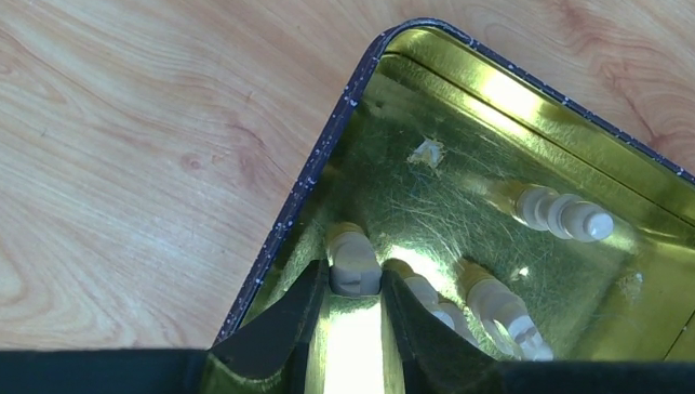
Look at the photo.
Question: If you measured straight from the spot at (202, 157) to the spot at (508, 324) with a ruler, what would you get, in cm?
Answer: Around 12.0 cm

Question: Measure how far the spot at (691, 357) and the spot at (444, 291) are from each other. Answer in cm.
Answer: Around 10.6 cm

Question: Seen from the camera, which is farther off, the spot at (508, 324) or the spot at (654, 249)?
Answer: The spot at (654, 249)

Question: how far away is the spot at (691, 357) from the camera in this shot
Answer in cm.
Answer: Around 18.3 cm

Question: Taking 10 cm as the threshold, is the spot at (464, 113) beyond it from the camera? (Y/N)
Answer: Y

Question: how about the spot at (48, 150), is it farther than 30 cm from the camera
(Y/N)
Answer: N

